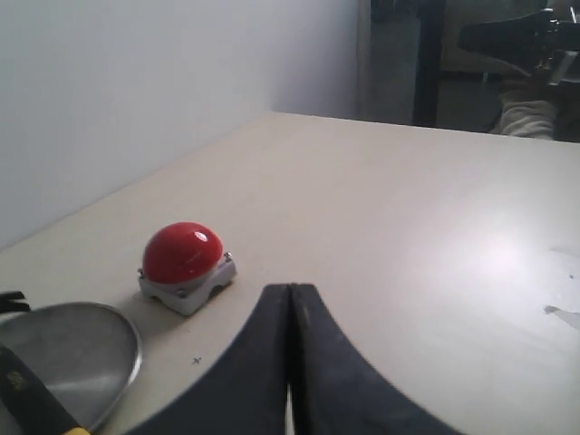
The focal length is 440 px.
What does the red button at (x=186, y=249) measure across? Round it. Tell me briefly.
The estimated width of the red button at (x=186, y=249) is 9 cm.
